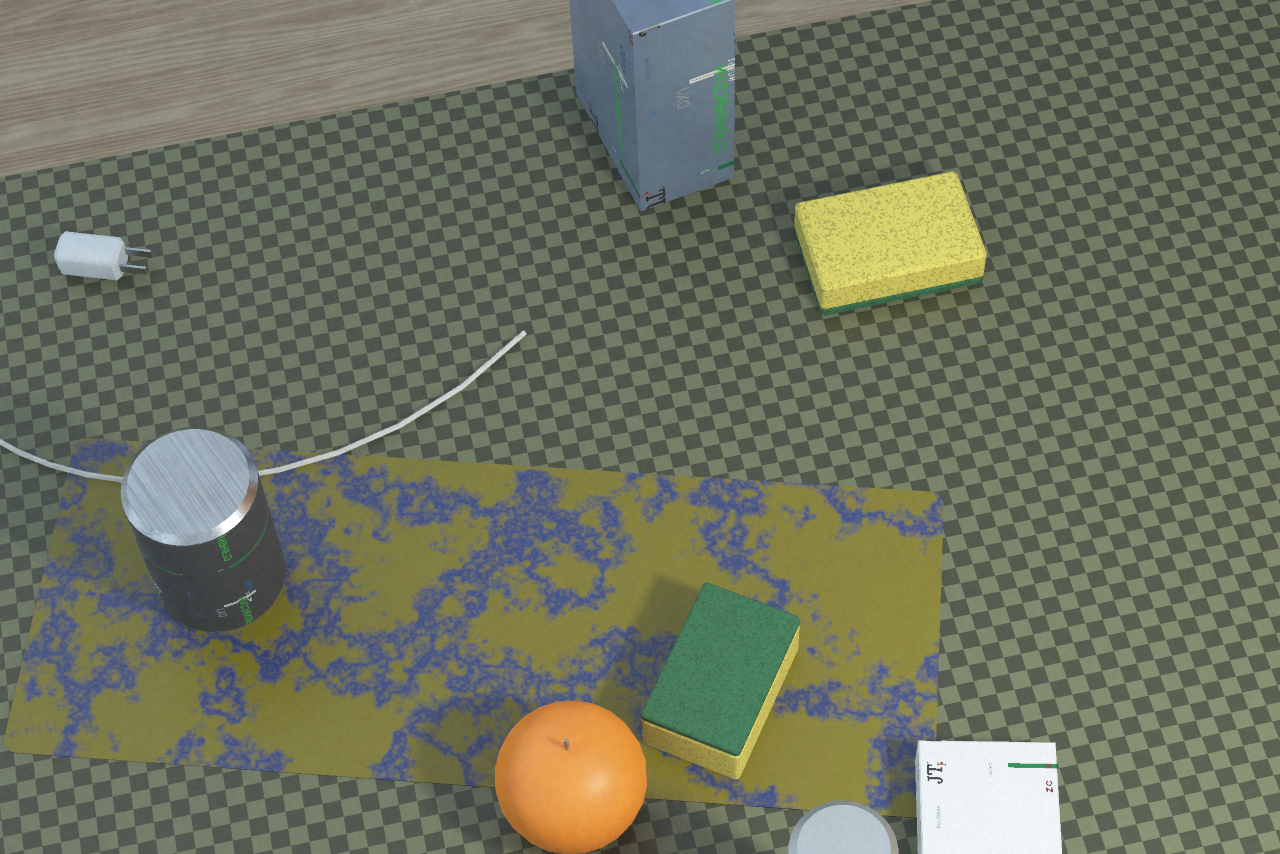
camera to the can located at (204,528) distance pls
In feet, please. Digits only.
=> 4.4
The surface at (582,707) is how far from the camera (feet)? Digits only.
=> 4.4
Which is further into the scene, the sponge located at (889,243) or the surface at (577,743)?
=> sponge located at (889,243)
